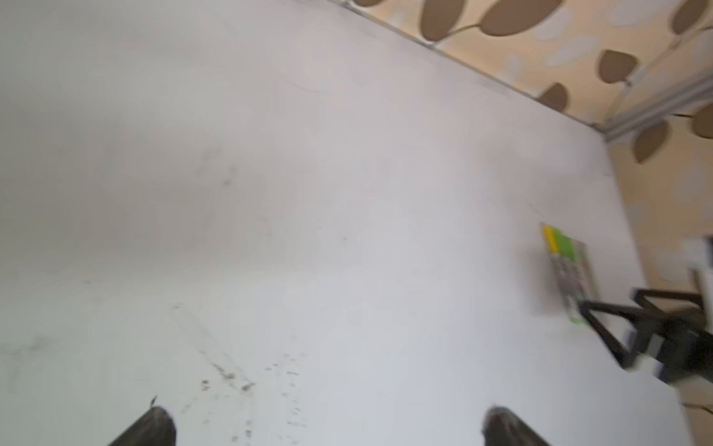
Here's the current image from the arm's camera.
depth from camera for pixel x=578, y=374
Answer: around 0.468 meters
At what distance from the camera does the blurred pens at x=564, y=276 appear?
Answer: around 0.521 meters
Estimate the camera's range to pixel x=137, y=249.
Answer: around 0.234 meters
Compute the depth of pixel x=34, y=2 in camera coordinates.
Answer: around 0.252 meters
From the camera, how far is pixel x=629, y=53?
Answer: around 0.623 meters
